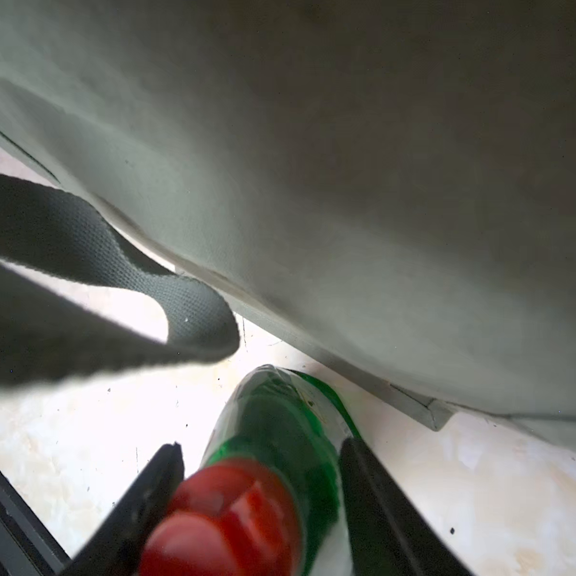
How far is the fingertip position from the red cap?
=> 3.4 centimetres
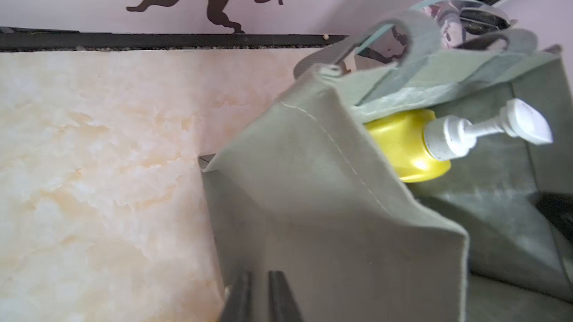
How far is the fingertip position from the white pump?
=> 20.7 centimetres
